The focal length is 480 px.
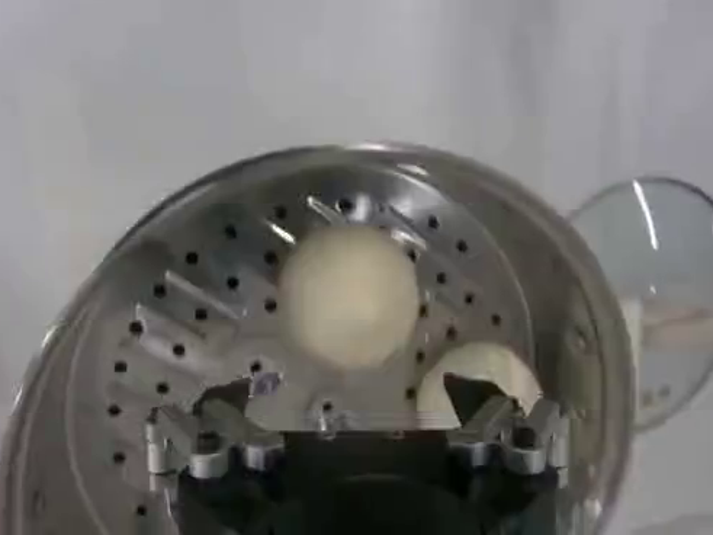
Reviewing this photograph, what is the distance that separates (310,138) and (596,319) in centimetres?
25.3

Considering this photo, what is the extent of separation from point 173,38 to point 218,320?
233 millimetres

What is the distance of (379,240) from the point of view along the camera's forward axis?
23.8 cm

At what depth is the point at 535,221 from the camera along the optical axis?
21.9 cm

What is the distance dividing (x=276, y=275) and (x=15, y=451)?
0.455ft

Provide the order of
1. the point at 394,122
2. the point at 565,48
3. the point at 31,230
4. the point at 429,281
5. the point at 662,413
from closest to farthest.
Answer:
the point at 429,281 < the point at 31,230 < the point at 394,122 < the point at 565,48 < the point at 662,413

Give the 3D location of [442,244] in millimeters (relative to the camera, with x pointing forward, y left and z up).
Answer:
(284, -50, 13)

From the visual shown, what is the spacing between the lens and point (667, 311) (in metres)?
0.505

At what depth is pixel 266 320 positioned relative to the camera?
0.259 meters

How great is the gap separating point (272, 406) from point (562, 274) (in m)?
0.174

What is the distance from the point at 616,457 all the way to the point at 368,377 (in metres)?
0.139

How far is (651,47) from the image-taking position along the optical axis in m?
0.483

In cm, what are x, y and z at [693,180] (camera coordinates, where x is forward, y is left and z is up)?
(52.4, -35.8, 9.2)

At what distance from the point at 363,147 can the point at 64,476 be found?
0.216 meters

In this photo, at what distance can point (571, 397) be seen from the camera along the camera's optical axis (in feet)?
0.946

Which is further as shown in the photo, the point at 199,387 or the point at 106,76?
the point at 106,76

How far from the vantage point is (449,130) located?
0.429 metres

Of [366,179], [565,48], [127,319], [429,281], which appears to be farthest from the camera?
[565,48]

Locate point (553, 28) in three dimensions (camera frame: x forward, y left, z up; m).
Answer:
(0.447, -0.181, 0.219)

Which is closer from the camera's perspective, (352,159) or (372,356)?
(352,159)

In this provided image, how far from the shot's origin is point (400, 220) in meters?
0.273

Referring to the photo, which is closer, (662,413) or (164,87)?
(164,87)

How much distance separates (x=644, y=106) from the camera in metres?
0.491
